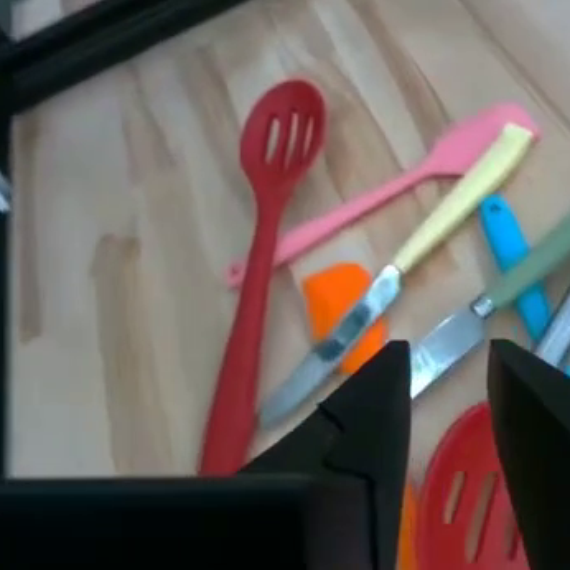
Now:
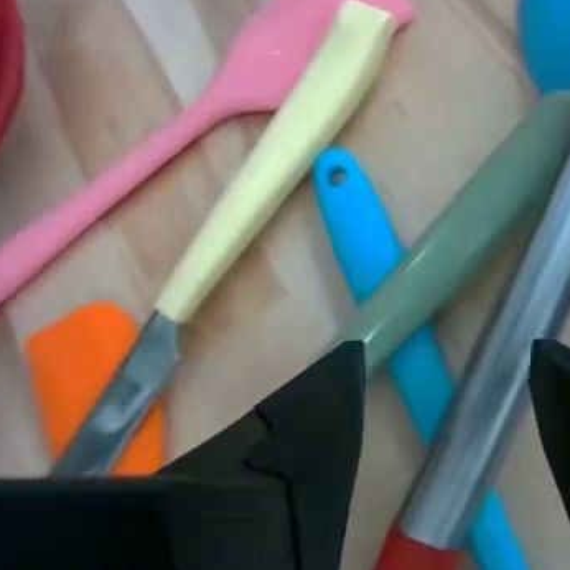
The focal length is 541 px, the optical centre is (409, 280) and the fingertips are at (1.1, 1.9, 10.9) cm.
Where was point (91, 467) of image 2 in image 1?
[334, 355]
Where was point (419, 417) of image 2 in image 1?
[531, 328]
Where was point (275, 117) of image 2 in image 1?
[464, 178]
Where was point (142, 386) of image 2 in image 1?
[371, 310]
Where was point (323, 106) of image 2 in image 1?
[492, 174]
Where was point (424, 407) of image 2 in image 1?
[534, 324]
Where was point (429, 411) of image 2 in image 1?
[537, 325]
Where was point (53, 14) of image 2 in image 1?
[327, 116]
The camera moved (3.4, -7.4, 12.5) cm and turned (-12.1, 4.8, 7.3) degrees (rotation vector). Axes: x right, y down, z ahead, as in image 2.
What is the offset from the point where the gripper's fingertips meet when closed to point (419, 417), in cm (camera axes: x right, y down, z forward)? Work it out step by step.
Same point in image 1: (531, 328)
Lens distortion: small
Without the rotation = (531, 328) rotated by (12.1, -4.8, -7.3) degrees = (483, 201)
Parallax in y = 201 - 417 = -216 px
Pixels from centre = 201 - 280 = -79 px
Depth = (focal length * move down - pixels from centre * move ahead) / parallax = (541 * (-7.4) - (-79) * 12.5) / (-216) = (-4003.4 - (-987.5)) / (-216) = -3015.9 / (-216) = 14.0 cm
Right of the camera = (x - centre x) * depth / focal length = (419 - 409) * 14.0 / 541 = 0.3 cm
Down from the camera = (y - centre y) * depth / focal length = (417 - 280) * 14.0 / 541 = 3.5 cm
Offset = (right, down, depth) - fingertips = (0.3, 3.5, 14.0) - (1.1, 1.9, 10.9) = (-0.8, 1.6, 3.1) cm
Would closing now pinch that exact spot? no
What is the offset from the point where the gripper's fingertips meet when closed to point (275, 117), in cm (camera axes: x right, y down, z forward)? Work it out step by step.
Same point in image 1: (464, 178)
Lens distortion: small
Without the rotation = (464, 178) rotated by (12.1, -4.8, -7.3) degrees = (399, 50)
Parallax in x = 399 - 275 = 124 px
Pixels from centre = 399 - 409 = -10 px
Depth = (focal length * move right - pixels from centre * move ahead) / parallax = (541 * 3.4 - (-10) * 12.5) / 124 = (1839.4 - (-125)) / 124 = 1964.4 / 124 = 15.8 cm
Right of the camera = (x - centre x) * depth / focal length = (275 - 409) * 15.8 / 541 = -3.9 cm
Down from the camera = (y - centre y) * depth / focal length = (117 - 280) * 15.8 / 541 = -4.8 cm
Offset = (right, down, depth) - fingertips = (-3.9, -4.8, 15.8) - (1.1, 1.9, 10.9) = (-5.0, -6.7, 4.9) cm
Would closing now pinch that exact spot? no
